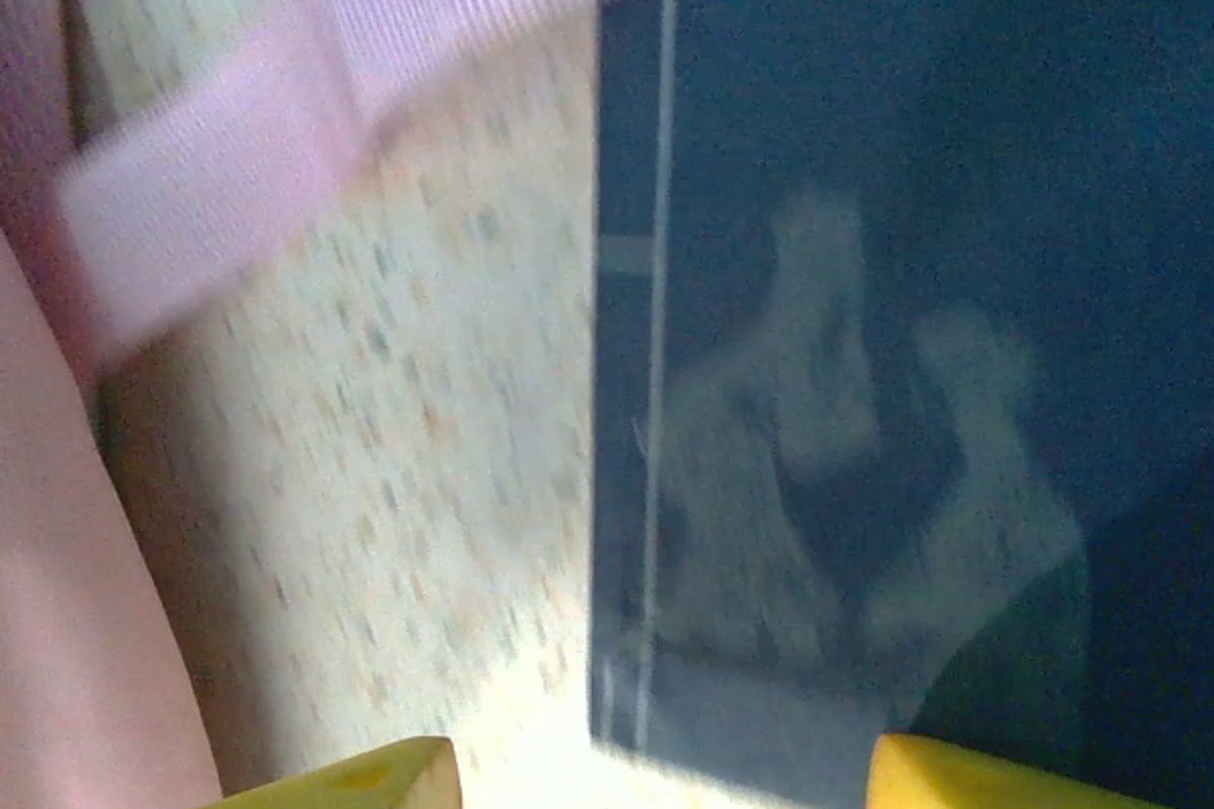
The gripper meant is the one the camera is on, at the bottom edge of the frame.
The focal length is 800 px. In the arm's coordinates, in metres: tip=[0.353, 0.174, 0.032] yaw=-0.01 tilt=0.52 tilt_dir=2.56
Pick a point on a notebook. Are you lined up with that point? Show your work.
Notebook: pixel (911, 394)
Spot straight below the gripper: (704, 729)
Gap right in the image ≈ 0.025 m
Gap up in the image ≈ 0.044 m
Image right, in the arm's axes = (cos(yaw), sin(yaw)) = (cos(-0.01), sin(-0.01)) = (1.000, -0.010)
Image up, in the arm's axes = (-sin(yaw), cos(yaw)) = (0.010, 1.000)
Move = gap right × image right + gap up × image up = 0.025 × (1.000, -0.010) + 0.044 × (0.010, 1.000) = (0.025, 0.044) m
Target = tip + move = (0.353, 0.174) + (0.025, 0.044) = (0.378, 0.218) m
Distance to move = √(0.025² + 0.044²) = 0.051 m
Lined up (within 0.02 m)? 0.051 ≥ 0.02, so no
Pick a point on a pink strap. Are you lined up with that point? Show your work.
Pink strap: pixel (264, 169)
Spot straight below the gripper: (704, 729)
Gap right in the image ≈ -0.077 m
Gap up in the image ≈ 0.078 m
Image right, in the arm's axes = (cos(yaw), sin(yaw)) = (cos(-0.01), sin(-0.01)) = (1.000, -0.010)
Image up, in the arm's axes = (-sin(yaw), cos(yaw)) = (0.010, 1.000)
Move = gap right × image right + gap up × image up = -0.077 × (1.000, -0.010) + 0.078 × (0.010, 1.000) = (-0.076, 0.079) m
Target = tip + move = (0.353, 0.174) + (-0.076, 0.079) = (0.277, 0.253) m
Distance to move = √((-0.076)² + 0.079²) = 0.110 m
Lined up (within 0.02 m)? 0.110 ≥ 0.02, so no
